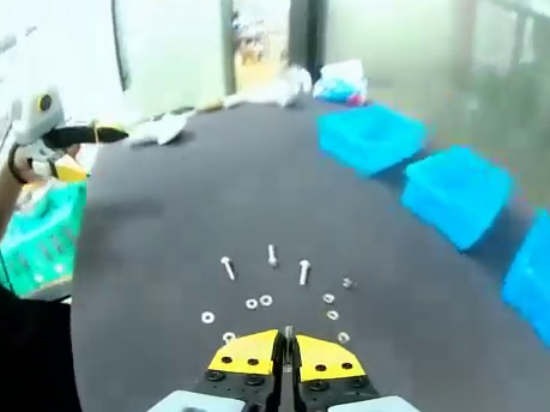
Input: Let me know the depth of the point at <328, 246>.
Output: approximately 253 millimeters
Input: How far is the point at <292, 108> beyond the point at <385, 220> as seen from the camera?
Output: approximately 306 millimeters
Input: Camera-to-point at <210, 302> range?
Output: approximately 207 millimeters
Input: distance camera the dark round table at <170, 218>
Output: approximately 293 millimeters
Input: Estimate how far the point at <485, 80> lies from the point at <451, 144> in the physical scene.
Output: approximately 178 millimeters
